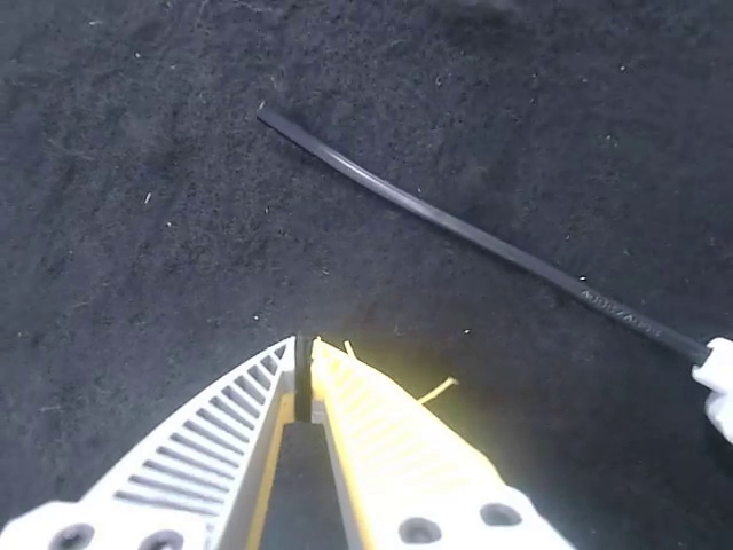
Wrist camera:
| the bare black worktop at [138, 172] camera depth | 145 millimetres |
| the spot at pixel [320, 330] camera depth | 134 millimetres |
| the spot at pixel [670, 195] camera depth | 129 millimetres |
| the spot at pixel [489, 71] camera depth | 139 millimetres |
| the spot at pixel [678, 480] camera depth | 121 millimetres |
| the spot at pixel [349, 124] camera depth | 141 millimetres |
